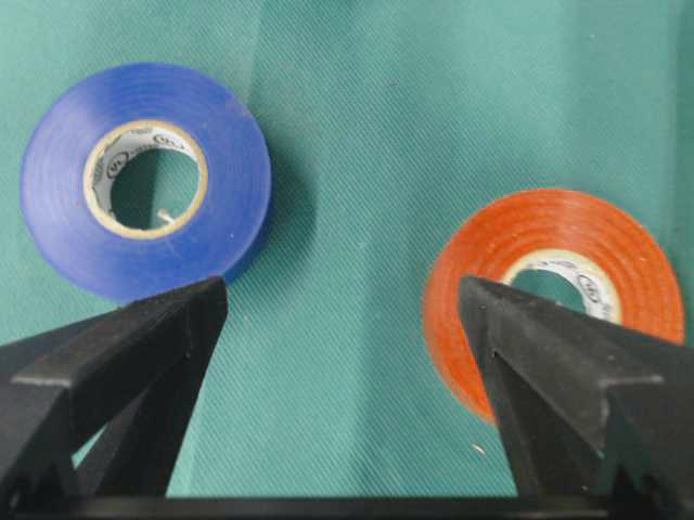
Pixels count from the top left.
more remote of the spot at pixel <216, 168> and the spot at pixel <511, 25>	the spot at pixel <511, 25>
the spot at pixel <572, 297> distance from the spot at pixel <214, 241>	11.1 centimeters
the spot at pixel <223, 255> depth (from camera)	20.1 centimeters
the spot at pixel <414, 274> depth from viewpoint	22.2 centimeters
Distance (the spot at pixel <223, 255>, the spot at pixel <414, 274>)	6.0 centimeters
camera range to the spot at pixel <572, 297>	22.0 centimeters
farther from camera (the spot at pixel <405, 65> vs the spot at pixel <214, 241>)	the spot at pixel <405, 65>
